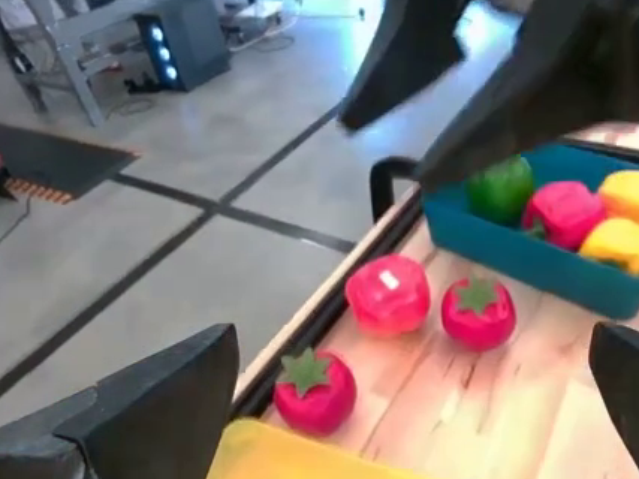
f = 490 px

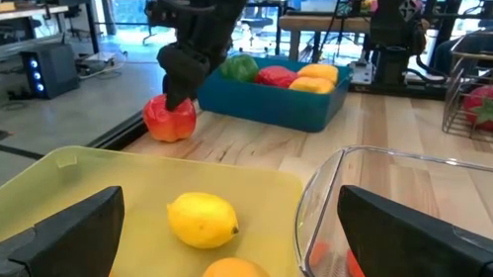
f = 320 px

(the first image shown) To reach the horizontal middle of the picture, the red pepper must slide left.
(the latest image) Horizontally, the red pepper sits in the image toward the left.
